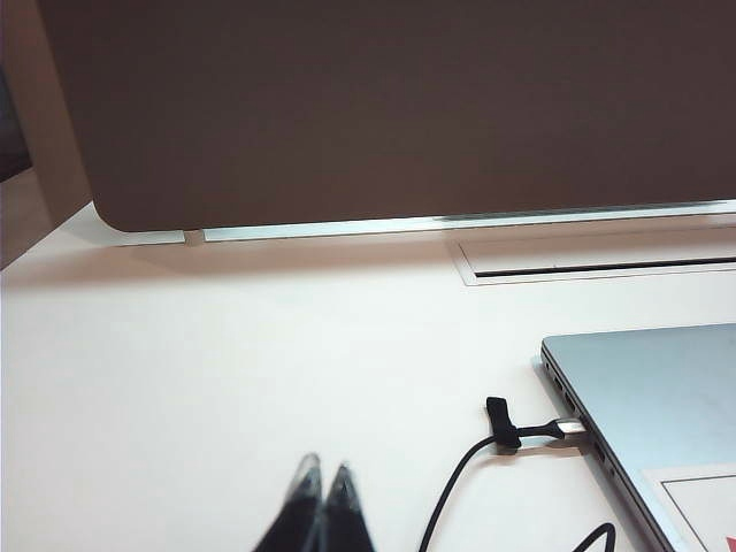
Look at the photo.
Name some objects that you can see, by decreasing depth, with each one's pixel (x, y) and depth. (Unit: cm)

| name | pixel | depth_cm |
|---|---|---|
| dark brown panel | [185, 114] | 55.0 |
| silver laptop | [657, 406] | 32.0 |

